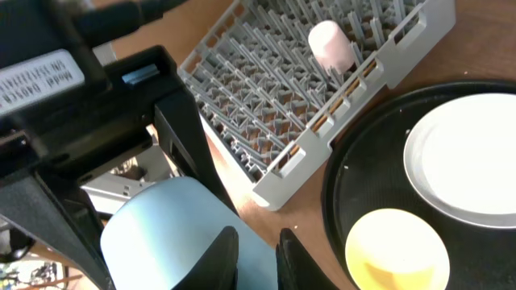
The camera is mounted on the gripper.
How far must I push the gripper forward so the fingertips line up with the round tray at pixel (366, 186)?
Around 29.4cm forward.
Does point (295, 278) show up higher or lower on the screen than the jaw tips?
Point (295, 278) is lower in the shot.
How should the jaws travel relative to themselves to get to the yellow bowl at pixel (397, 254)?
19.9cm to the right, 22.4cm down and 20.0cm forward.
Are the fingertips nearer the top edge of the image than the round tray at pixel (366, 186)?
No.
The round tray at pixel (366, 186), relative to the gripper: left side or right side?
Should be right.
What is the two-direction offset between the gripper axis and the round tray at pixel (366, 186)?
Shift 18.2cm to the right and 17.2cm down.
